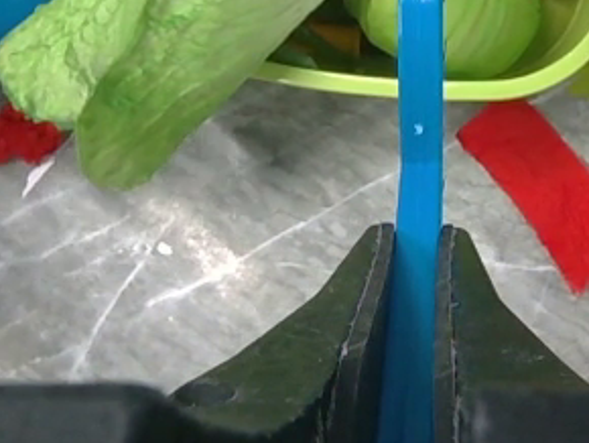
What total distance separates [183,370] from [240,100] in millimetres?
153

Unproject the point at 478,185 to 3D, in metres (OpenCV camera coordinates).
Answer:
(0.099, -0.019, 0.424)

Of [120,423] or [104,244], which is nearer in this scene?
[120,423]

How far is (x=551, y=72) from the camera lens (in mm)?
338

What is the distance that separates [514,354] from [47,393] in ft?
0.191

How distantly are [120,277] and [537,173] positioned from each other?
0.784 feet

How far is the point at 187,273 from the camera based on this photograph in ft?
1.533

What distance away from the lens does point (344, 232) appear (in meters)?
0.444

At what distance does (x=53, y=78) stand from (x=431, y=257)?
0.244 meters

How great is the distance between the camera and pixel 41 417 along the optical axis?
0.037 meters

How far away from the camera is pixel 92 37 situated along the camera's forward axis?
32.8 centimetres

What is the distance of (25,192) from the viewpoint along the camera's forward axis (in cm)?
49.2

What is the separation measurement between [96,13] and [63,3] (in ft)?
0.061

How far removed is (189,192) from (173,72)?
0.473 feet

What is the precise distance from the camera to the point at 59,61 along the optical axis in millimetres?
333

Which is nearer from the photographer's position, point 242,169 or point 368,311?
point 368,311

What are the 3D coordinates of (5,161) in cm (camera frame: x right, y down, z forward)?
(-16.3, -3.6, 49.4)

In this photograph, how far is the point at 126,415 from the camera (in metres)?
0.036

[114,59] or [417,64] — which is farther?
[114,59]

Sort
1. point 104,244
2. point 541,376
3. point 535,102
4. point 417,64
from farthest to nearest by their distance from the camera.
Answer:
1. point 104,244
2. point 535,102
3. point 417,64
4. point 541,376

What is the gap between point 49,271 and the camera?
1.601 feet

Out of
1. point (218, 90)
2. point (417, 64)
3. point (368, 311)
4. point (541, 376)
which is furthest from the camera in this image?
point (218, 90)

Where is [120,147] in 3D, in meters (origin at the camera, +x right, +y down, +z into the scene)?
(-0.069, -0.031, 0.342)
